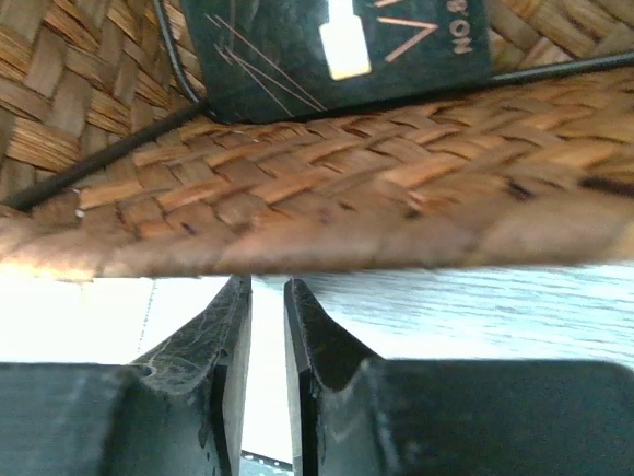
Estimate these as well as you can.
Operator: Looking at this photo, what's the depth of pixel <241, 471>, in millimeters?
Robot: ~214 millimeters
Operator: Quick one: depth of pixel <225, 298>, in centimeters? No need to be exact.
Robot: ~12 centimeters
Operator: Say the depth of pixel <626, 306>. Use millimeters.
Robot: ~121 millimeters
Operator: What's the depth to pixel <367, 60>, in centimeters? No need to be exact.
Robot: ~10 centimeters
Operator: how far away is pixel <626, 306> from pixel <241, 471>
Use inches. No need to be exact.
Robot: ~7 inches
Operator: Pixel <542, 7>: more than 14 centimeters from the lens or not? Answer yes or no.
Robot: No
